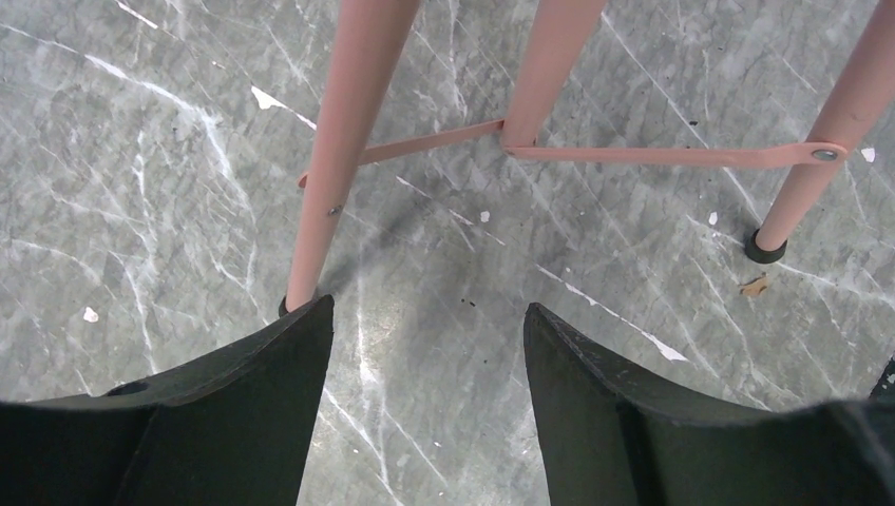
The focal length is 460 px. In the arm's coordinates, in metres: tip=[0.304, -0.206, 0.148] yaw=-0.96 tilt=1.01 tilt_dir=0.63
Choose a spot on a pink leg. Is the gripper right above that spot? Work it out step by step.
Pink leg: pixel (862, 95)
Going straight down, the gripper lands at: (444, 310)
Error right in the image ≈ 0.128 m
Error up in the image ≈ 0.063 m
Image right, in the arm's axes = (cos(yaw), sin(yaw)) = (cos(-0.96), sin(-0.96)) = (0.574, -0.819)
Image up, in the arm's axes = (-sin(yaw), cos(yaw)) = (0.819, 0.574)
Move = error right × image right + error up × image up = 0.128 × (0.574, -0.819) + 0.063 × (0.819, 0.574) = (0.125, -0.069) m
Target = tip + move = (0.304, -0.206) + (0.125, -0.069) = (0.429, -0.275) m
Distance to move = √(0.125² + (-0.069)²) = 0.143 m
Lined up (within 0.02 m)? 0.143 ≥ 0.02, so no
